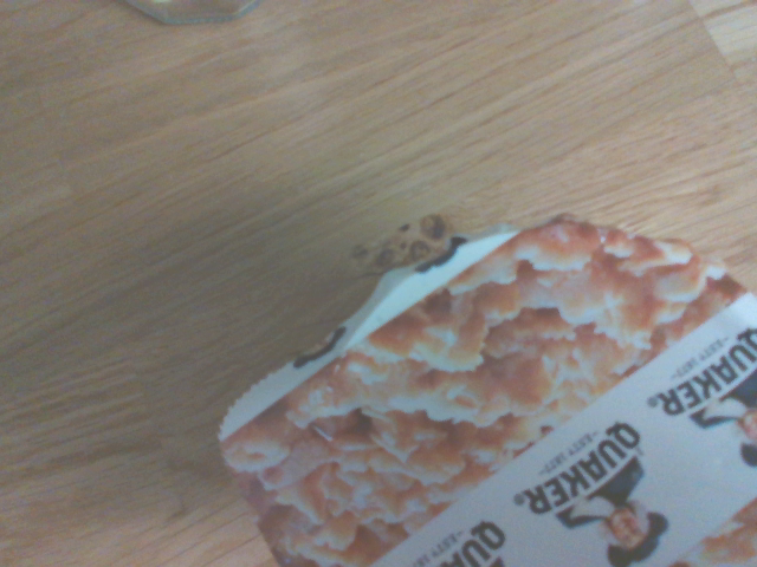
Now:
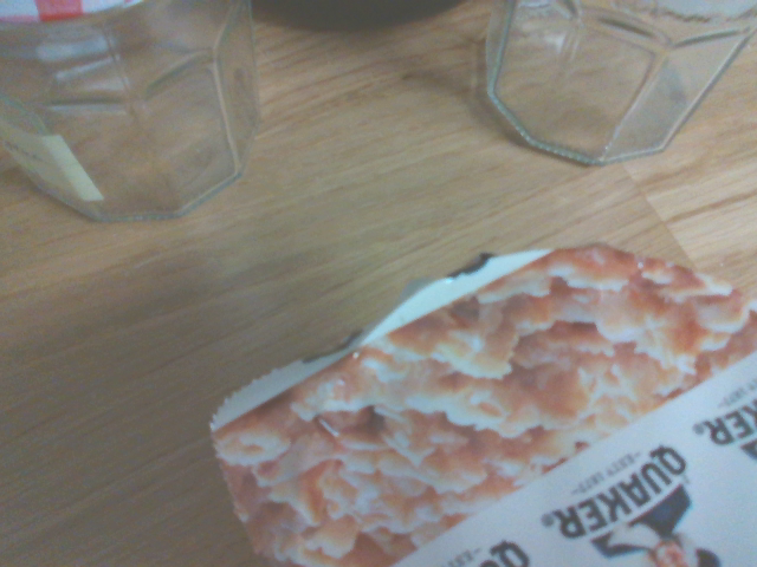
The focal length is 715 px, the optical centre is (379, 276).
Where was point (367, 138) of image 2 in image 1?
out of view
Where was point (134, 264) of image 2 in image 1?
[200, 63]
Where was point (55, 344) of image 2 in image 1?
[138, 134]
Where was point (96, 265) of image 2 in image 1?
[168, 65]
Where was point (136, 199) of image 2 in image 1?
[199, 1]
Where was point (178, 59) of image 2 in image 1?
out of view
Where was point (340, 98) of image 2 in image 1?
out of view
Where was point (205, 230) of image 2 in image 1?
[262, 32]
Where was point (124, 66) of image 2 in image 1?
out of view
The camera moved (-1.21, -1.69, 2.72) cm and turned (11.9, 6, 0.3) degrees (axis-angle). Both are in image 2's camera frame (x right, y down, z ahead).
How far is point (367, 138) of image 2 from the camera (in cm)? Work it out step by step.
Same point in image 1: out of view, so can't triangulate
Estimated depth ~ 24.6 cm
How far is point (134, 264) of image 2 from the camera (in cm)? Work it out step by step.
Same point in image 1: (200, 63)
Lens distortion: small
With the camera's turn undone = (200, 63) rotated by (-11.9, -6, -0.3) degrees = (126, 214)
Shift in y = 214 - 264 = -50 px
Pixels from centre = 214 - 276 = -62 px
Depth = (focal length * move down - pixels from centre * move ahead) / shift = (715 * (-1.69) - (-62) * 2.72) / (-50) = (-1208.35 - (-168.64)) / (-50) = -1039.71 / (-50) = 20.8 cm
